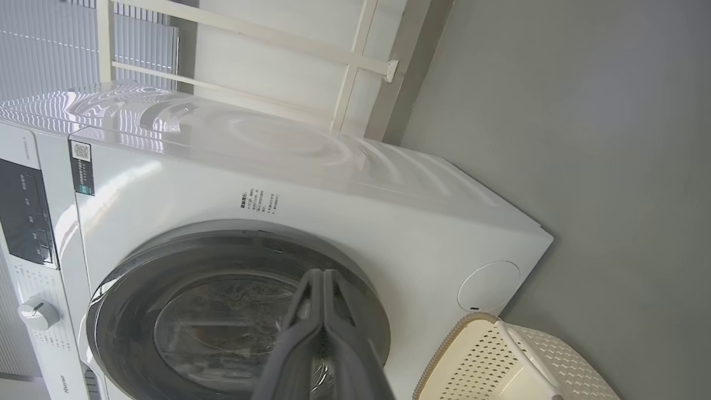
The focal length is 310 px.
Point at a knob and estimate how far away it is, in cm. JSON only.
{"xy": [38, 313], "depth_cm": 44.4}
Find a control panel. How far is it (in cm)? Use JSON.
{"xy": [25, 215], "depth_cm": 38.2}
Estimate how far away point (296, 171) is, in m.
0.413
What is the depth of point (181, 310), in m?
0.463
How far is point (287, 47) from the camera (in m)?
0.965
